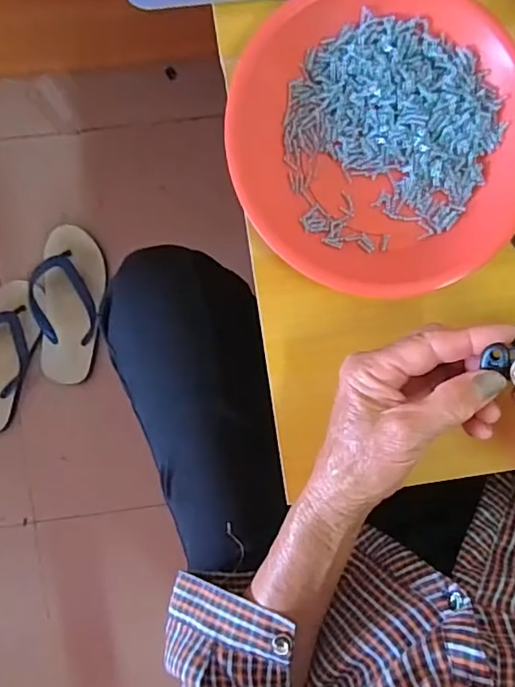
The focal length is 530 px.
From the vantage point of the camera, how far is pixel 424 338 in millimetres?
288

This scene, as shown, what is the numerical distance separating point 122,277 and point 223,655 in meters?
0.320

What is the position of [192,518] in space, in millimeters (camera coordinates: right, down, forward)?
(-53, 147, 439)

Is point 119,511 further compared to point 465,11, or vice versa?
point 119,511

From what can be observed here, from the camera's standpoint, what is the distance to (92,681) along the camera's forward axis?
836mm

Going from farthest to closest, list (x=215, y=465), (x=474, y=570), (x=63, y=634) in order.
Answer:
1. (x=63, y=634)
2. (x=215, y=465)
3. (x=474, y=570)

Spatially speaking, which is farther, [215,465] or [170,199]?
[170,199]

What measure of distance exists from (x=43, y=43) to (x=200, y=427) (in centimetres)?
64.7

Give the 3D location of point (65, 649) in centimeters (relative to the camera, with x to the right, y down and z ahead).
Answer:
(-30.0, 48.9, 84.1)

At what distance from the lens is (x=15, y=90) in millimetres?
879

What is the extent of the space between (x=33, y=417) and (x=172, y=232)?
356mm

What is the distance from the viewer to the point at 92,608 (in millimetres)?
847

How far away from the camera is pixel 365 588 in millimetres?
357

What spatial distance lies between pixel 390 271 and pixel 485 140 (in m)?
0.107

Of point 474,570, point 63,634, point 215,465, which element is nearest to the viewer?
point 474,570

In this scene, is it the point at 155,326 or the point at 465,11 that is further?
the point at 155,326

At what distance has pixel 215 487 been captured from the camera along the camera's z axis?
43.3 cm

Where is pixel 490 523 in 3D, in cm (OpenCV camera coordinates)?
(18.0, 13.9, 37.8)

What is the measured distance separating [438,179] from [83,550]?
76.8 centimetres

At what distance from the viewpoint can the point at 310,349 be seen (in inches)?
14.37

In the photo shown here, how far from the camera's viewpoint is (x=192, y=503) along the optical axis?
43.8cm

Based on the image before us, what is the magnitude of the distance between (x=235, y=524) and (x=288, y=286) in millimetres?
195

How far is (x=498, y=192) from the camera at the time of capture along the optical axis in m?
0.342
